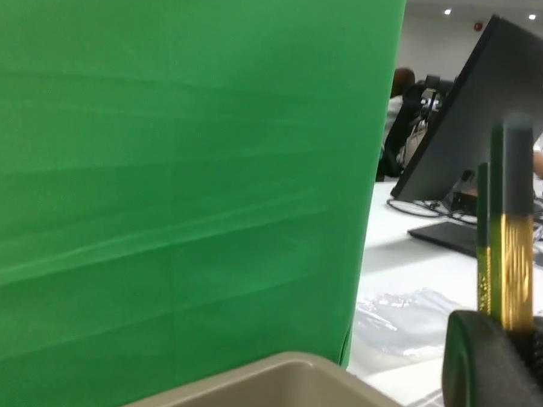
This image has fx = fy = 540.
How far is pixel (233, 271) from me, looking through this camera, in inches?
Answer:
13.7
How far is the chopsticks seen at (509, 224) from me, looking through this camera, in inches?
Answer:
4.1
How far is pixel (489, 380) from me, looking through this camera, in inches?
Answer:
3.5
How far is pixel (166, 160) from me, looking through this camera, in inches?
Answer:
11.6
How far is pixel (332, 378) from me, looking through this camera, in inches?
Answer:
14.3
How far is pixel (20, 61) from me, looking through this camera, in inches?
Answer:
9.2
